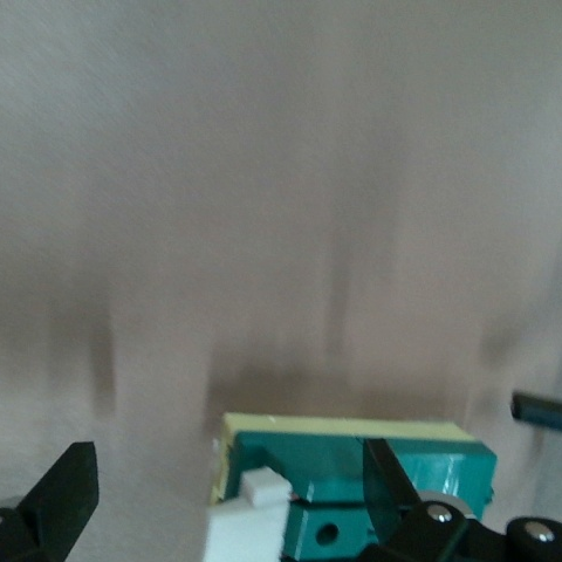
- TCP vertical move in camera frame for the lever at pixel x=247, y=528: down
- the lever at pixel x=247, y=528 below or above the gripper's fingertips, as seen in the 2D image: below
